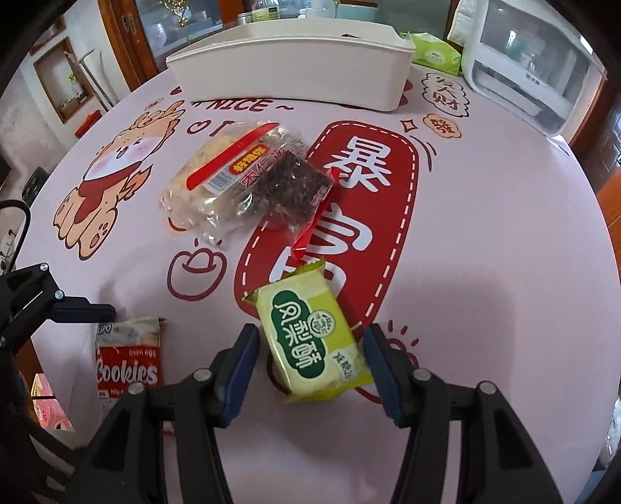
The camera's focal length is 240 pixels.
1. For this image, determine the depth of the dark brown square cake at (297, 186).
14.1 centimetres
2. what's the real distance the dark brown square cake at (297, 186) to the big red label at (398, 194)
8.1 centimetres
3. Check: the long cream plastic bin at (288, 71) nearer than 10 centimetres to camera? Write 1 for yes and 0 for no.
0
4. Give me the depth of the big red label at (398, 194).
16.8 centimetres
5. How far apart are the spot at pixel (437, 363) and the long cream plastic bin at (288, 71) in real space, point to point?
30.0 centimetres
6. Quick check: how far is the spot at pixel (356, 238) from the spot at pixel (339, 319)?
6.1 centimetres
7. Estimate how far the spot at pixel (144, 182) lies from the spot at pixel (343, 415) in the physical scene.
26.6 centimetres
